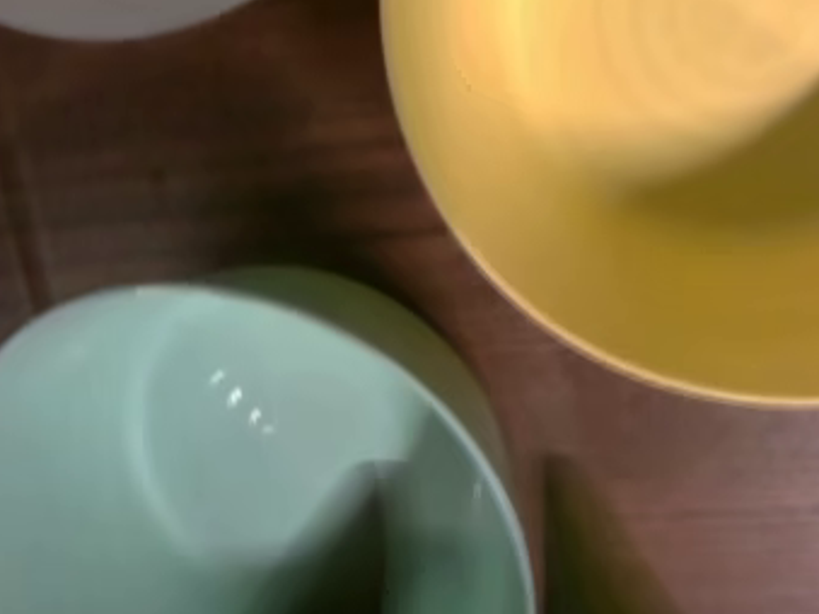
is the green bowl at pixel 187,412 on the left or right of the robot's hand in this shot? left
To get to the yellow bowl at pixel 803,20 in this view, which way must the green bowl at pixel 187,412 slide, left or right? right
The green bowl at pixel 187,412 remains still. In the picture, must the yellow bowl at pixel 803,20 travel down or up to get to it? down
moving the gripper 20cm forward: do the fingertips end up past the yellow bowl at pixel 803,20? yes
